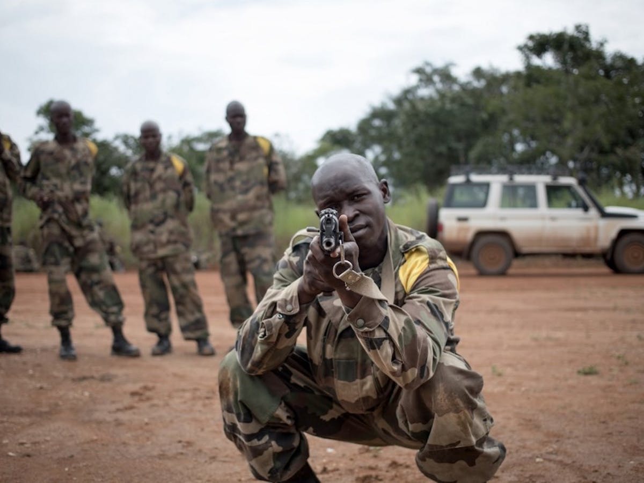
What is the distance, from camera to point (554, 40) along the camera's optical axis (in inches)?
862

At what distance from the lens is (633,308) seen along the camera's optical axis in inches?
329

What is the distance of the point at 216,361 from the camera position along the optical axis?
608 centimetres

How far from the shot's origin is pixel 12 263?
6.33 meters

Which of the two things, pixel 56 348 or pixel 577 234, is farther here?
pixel 577 234

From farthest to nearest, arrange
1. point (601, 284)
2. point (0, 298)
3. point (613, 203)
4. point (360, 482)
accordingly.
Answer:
1. point (613, 203)
2. point (601, 284)
3. point (0, 298)
4. point (360, 482)

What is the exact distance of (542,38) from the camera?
22.1 meters

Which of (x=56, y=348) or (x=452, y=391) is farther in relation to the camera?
(x=56, y=348)

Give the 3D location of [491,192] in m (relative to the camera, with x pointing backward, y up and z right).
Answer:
(-13.57, 0.92, 3.17)

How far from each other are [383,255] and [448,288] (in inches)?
12.0

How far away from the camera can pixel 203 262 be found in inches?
658

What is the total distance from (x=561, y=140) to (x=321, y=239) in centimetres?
1981

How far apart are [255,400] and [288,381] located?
186mm

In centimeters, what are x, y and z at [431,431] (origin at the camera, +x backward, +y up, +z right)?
(-244, -64, 37)

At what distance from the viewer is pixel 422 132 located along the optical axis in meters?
24.5

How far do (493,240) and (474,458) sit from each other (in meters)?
11.5

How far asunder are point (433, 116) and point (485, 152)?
8.07ft

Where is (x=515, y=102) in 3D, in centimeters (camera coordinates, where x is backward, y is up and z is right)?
(-2092, 399, 556)

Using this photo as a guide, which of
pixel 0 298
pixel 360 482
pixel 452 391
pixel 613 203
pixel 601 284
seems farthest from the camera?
pixel 613 203

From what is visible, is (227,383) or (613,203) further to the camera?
(613,203)

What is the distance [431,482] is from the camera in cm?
319

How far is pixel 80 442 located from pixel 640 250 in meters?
11.8

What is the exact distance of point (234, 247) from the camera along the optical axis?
658 centimetres
